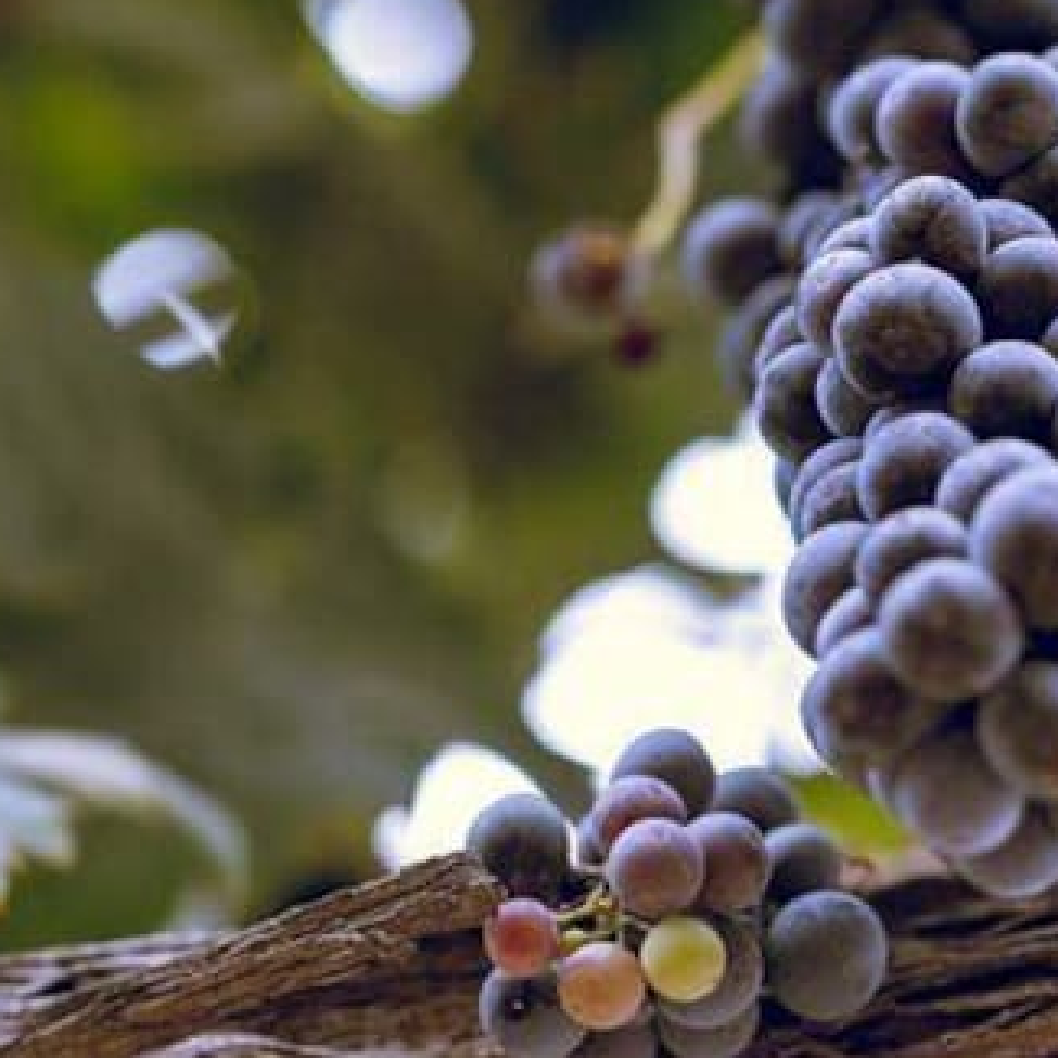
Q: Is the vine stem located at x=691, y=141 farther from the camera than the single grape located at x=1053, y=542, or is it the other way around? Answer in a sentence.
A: Ranking the vine stem located at x=691, y=141 and the single grape located at x=1053, y=542 by depth, the farther comes out as the vine stem.
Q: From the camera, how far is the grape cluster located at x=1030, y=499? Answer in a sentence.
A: The z-distance from the camera to the grape cluster located at x=1030, y=499 is 32.6 cm.
